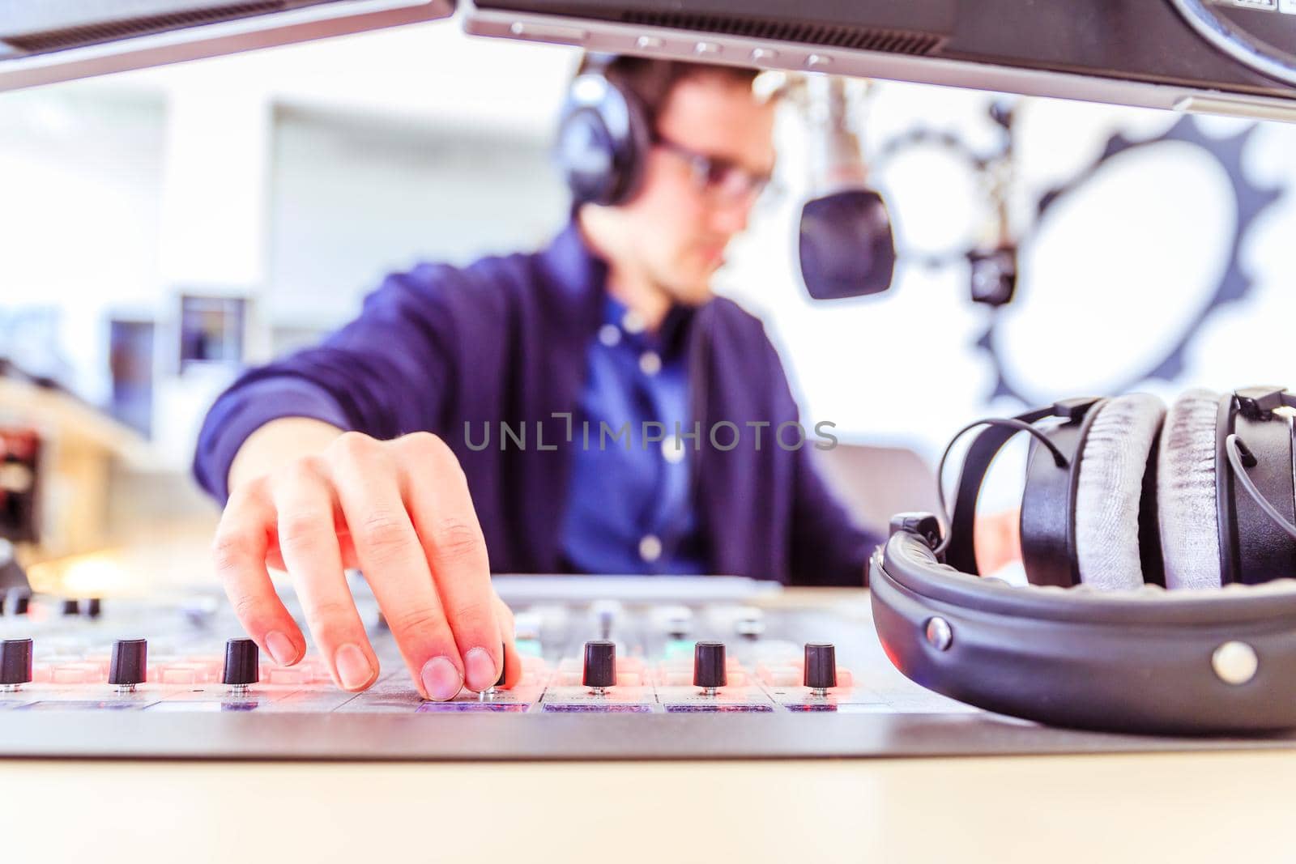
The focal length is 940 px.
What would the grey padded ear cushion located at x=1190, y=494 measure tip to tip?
It comes to about 7.3 cm.

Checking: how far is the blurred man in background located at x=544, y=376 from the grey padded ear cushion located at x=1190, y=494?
Around 70.6 cm.

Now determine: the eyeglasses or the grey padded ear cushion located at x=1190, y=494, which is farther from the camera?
Probably the eyeglasses.

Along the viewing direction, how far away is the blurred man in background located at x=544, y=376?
That's 97.8 cm.

